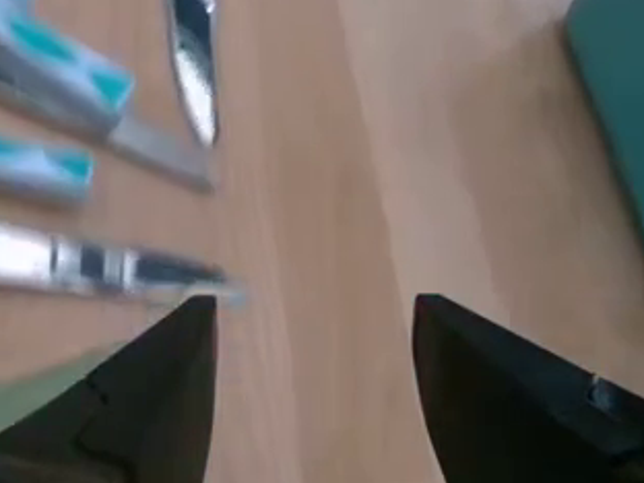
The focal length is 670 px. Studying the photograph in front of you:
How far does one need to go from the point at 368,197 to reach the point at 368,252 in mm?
24

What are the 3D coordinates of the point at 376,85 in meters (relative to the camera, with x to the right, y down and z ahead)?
(0.023, -0.067, 0.285)

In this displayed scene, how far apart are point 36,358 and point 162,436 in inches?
4.84

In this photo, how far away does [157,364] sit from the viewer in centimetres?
7.8

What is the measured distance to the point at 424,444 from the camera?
221mm

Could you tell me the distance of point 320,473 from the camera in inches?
7.87

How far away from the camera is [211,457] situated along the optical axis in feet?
0.611

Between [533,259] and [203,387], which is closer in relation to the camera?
[203,387]

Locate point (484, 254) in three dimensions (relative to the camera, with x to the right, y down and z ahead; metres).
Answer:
(0.063, 0.005, 0.272)

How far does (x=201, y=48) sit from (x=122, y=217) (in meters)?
0.080

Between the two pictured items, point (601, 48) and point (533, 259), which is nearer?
point (533, 259)

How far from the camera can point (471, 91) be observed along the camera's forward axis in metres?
0.313

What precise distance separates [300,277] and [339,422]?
4.8cm

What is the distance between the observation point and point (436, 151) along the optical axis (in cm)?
28.4

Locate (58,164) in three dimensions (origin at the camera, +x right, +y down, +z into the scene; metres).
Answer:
(-0.077, -0.023, 0.187)

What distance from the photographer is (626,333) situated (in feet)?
0.952

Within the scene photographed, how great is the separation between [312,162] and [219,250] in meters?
0.056

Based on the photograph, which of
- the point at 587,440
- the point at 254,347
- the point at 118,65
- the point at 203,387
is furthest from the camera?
the point at 118,65

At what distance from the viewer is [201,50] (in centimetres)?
24.6

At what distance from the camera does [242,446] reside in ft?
0.630

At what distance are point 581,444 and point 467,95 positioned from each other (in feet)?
0.863

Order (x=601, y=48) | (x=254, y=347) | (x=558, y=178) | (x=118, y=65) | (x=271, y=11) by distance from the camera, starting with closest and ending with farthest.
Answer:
(x=254, y=347), (x=118, y=65), (x=271, y=11), (x=558, y=178), (x=601, y=48)

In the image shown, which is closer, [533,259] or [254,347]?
[254,347]
